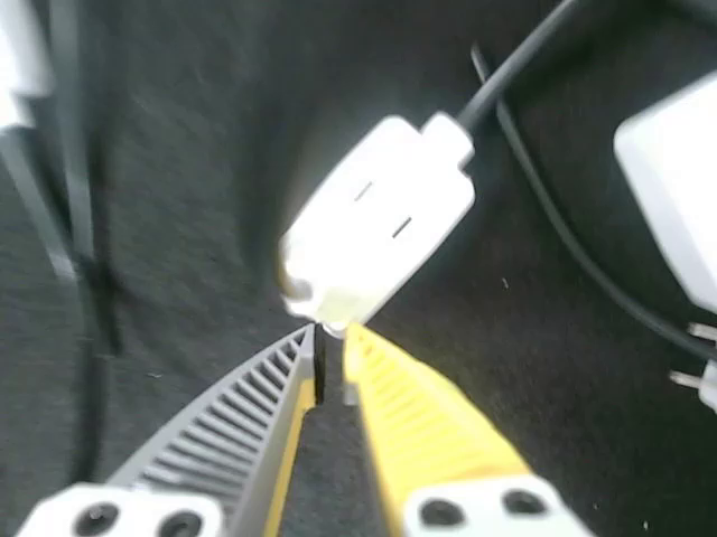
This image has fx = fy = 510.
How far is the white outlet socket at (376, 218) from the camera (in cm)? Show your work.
Real size ≈ 3.1 cm
Endpoints: (327, 175), (424, 262)
Size in pixels = √((424 - 327)² + (262 - 175)²) = 130 px
Distance = focal length × real size / size in pixels = 510 × 3.1 / 130 = 12.2 cm
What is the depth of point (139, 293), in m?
0.149
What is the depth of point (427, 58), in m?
0.129
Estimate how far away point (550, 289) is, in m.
0.136
